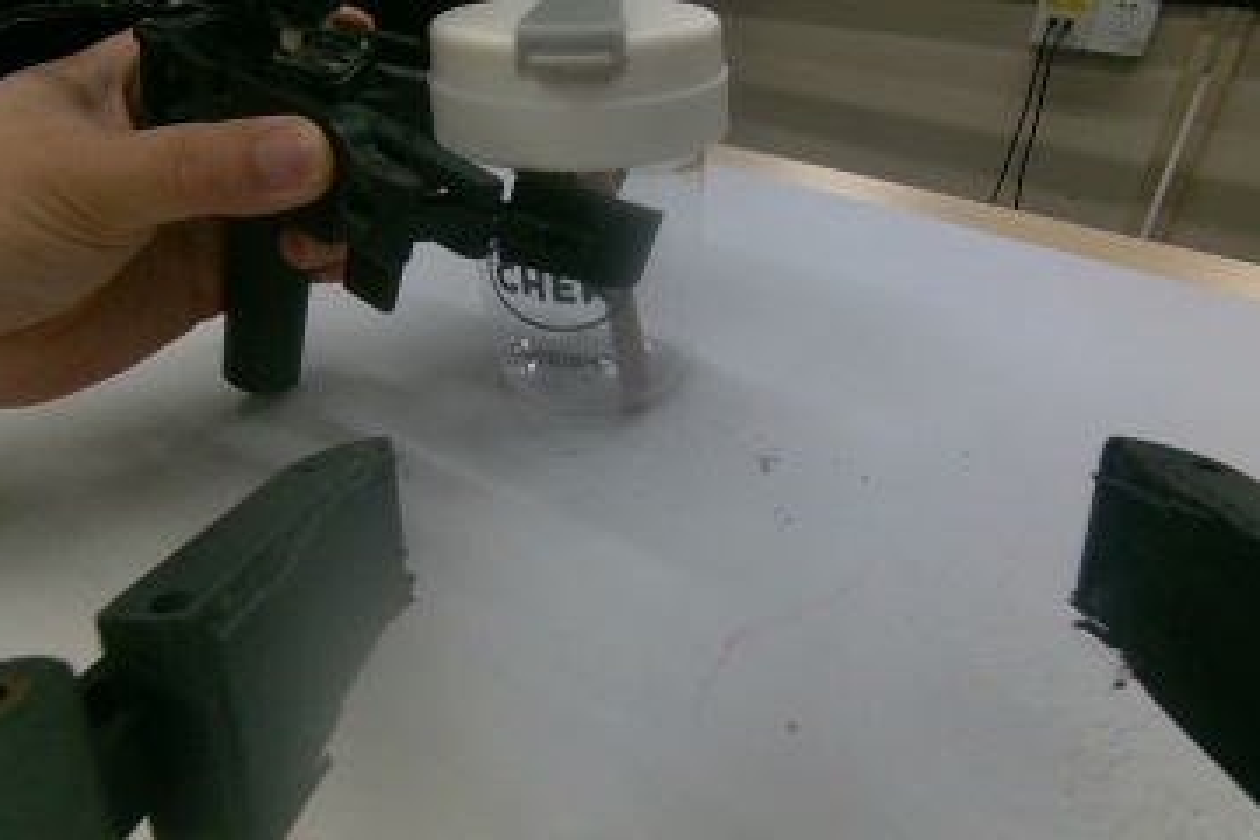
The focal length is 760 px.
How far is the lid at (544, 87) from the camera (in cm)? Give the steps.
True size ≈ 7.4 cm
Endpoints: (432, 87), (726, 87)
Size in pixels = 726 − 432 = 294 px
Depth = focal length × true size / size in pixels = 760 × 7.4 / 294 = 19.1 cm
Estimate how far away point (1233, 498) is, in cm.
7.4
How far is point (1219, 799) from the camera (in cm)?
14.7
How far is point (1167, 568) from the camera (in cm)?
7.9
